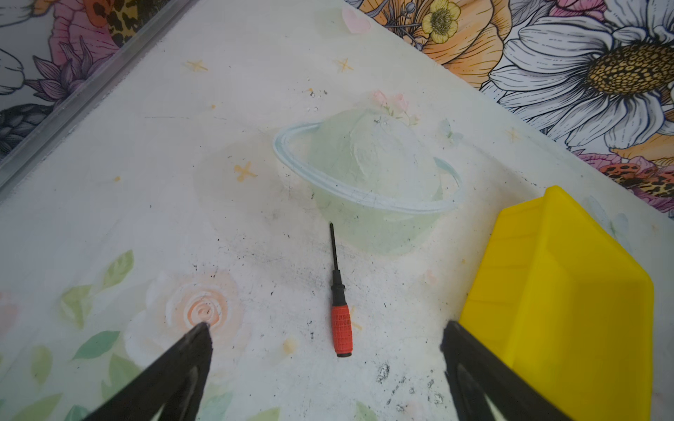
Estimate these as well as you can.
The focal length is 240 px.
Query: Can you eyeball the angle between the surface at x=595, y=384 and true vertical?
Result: 7°.
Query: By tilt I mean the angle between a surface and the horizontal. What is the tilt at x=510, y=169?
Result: 0°.
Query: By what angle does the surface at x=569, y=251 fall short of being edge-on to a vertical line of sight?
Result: 1°.
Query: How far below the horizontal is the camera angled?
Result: 64°.
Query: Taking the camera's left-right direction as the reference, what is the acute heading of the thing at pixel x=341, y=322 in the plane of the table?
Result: 85°.
